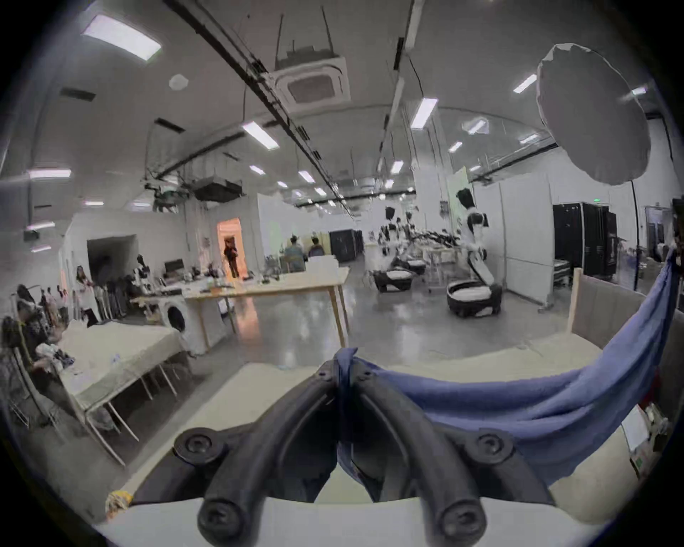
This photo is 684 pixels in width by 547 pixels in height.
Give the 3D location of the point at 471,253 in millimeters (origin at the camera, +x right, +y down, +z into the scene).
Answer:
(1585, -249, 2152)

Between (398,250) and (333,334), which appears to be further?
(398,250)

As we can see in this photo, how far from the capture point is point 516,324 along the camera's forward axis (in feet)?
5.64

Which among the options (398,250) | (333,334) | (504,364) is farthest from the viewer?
(398,250)

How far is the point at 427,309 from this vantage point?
2727 millimetres

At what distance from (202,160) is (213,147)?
3286 millimetres

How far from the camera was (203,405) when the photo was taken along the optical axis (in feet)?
2.21

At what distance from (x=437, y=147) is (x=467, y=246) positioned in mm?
4618

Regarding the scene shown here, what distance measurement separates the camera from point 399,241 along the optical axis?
11.605ft

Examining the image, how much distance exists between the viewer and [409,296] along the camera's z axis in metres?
3.37

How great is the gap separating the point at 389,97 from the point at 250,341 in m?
6.68

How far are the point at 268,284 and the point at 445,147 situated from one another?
6077 millimetres

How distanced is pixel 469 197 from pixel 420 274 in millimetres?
2767

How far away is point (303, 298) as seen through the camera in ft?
13.79

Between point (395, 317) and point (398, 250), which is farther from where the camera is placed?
point (398, 250)

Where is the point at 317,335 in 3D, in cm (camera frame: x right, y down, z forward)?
(-30.6, 77.7, 245.2)

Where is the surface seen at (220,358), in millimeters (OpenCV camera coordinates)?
(-1423, 982, 1959)

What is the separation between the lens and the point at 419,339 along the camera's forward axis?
1993 millimetres

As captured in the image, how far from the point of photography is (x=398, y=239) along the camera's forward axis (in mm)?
3559

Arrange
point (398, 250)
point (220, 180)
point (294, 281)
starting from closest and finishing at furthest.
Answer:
point (294, 281), point (398, 250), point (220, 180)

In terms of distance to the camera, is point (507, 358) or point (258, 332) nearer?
point (507, 358)

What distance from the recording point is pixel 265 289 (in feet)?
5.65

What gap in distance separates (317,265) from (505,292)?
3092mm
